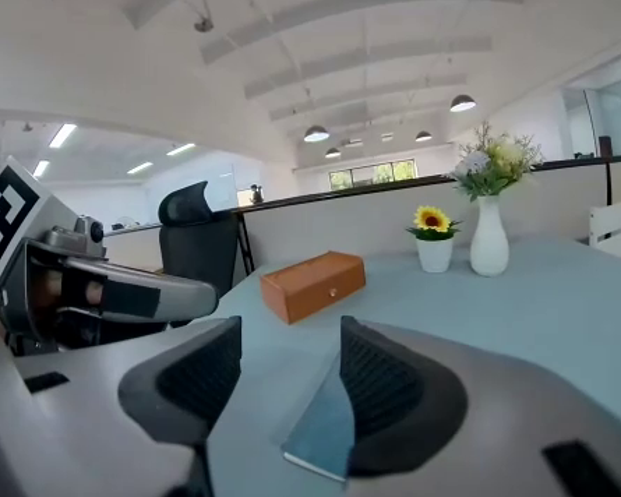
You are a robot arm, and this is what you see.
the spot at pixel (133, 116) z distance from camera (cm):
165
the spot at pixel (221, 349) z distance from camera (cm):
8
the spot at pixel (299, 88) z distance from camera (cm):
359
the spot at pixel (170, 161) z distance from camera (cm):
435
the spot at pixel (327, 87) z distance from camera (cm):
371
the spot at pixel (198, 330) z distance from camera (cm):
8
